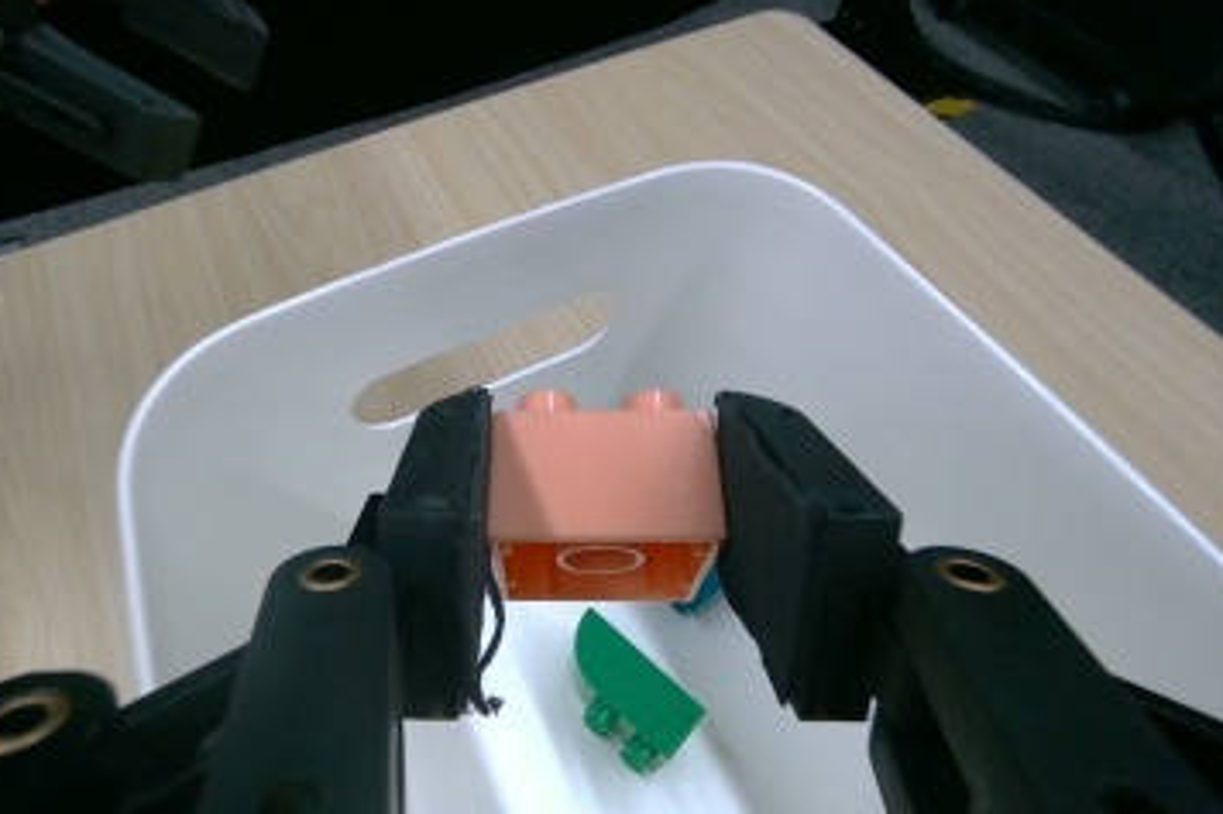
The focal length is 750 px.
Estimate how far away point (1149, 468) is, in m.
0.308
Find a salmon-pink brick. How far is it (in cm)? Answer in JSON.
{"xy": [602, 499], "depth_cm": 9.6}
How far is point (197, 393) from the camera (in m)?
0.171
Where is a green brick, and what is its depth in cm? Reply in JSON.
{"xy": [637, 695], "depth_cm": 22.8}
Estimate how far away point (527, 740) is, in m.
0.254
